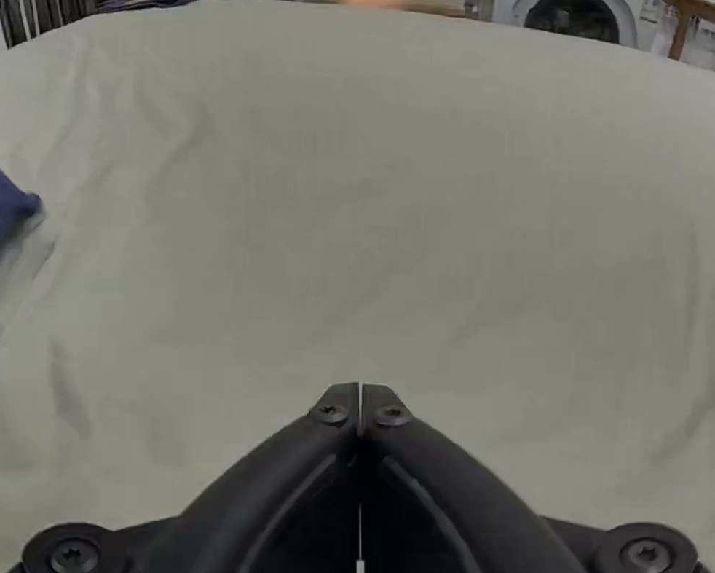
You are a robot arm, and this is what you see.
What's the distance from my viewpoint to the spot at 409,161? 33.4 cm
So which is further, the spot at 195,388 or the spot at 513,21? the spot at 513,21
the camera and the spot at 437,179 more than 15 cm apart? yes
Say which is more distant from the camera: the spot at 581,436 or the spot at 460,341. the spot at 460,341
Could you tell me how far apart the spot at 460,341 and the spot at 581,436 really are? 8.1 cm
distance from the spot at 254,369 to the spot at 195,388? 3.2 cm
